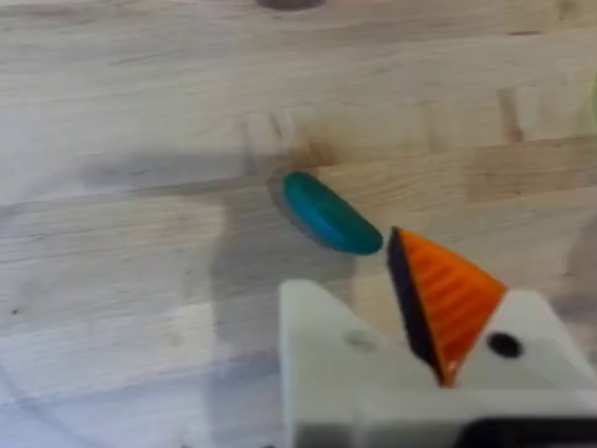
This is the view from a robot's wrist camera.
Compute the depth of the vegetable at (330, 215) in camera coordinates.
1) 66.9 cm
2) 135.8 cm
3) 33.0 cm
3
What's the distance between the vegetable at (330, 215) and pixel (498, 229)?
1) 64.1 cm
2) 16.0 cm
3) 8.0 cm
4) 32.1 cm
2
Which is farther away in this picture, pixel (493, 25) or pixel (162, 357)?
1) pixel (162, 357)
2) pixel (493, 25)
2
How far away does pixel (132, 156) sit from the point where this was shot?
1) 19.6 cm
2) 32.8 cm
2
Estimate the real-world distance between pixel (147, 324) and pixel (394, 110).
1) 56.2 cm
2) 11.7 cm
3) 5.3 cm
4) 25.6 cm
4
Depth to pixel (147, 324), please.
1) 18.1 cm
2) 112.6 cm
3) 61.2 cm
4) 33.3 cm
4
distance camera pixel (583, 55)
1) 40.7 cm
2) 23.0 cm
1
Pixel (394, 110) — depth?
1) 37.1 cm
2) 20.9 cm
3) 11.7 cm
1
